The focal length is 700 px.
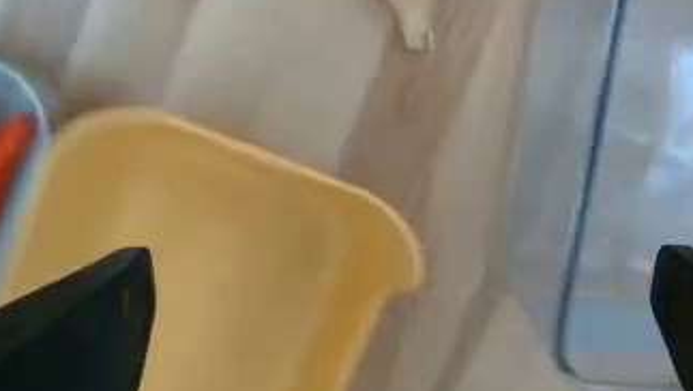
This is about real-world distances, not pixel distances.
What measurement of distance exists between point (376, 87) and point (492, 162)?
0.071 meters

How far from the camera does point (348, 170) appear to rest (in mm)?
340

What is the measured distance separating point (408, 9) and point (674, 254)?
22.6cm

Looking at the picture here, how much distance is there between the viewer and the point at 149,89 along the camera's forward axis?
0.317m

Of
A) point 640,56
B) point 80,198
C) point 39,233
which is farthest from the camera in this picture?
point 640,56

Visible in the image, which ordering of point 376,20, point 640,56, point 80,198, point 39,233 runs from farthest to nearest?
point 640,56, point 376,20, point 80,198, point 39,233

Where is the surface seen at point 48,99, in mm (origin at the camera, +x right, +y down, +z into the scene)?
(-135, -43, 310)

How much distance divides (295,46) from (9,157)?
13.4 centimetres

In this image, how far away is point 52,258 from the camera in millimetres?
291

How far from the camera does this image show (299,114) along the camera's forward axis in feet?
1.087

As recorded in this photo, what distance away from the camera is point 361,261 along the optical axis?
1.041 feet

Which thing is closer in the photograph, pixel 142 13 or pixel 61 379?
pixel 61 379

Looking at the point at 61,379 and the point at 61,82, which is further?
the point at 61,82

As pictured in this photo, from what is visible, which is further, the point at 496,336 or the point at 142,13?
the point at 496,336

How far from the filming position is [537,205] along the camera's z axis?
1.181 ft

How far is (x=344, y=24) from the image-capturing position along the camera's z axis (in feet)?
1.075

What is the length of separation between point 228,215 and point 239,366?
7.5cm

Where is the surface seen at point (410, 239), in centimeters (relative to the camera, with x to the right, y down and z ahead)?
(2.4, 1.6, 26.5)

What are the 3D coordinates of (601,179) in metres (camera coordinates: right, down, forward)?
(0.133, -0.009, 0.363)

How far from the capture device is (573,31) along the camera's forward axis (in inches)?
13.67

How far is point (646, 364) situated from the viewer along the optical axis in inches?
14.35

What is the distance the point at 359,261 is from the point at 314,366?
0.057 metres

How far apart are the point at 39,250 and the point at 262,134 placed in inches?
4.45
